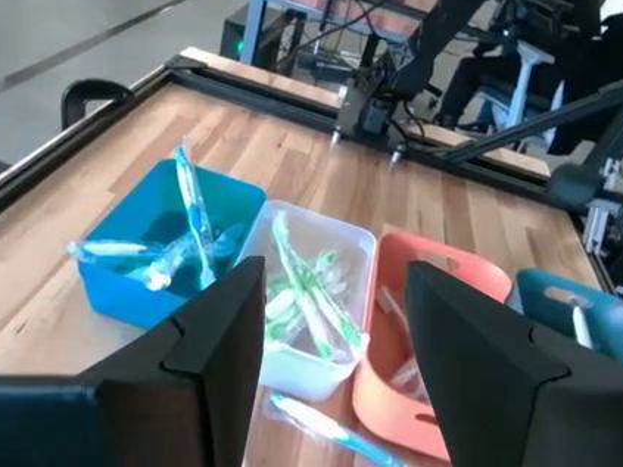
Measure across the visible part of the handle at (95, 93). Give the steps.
Physical size ~ 8.6 cm
Edge pixels: (61, 109), (117, 83)
Size in the image = sqrt((117 - 61)**2 + (109 - 83)**2) = 62 px
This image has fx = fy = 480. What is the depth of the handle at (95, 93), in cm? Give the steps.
Distance = focal length * physical size / size in the image = 480 * 8.6 / 62 = 66.6 cm
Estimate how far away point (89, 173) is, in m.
0.58
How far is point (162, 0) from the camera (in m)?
3.81
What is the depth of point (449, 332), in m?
0.08
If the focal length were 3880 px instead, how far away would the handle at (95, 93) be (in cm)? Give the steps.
Distance = focal length * physical size / size in the image = 3880 * 8.6 / 62 = 538.2 cm
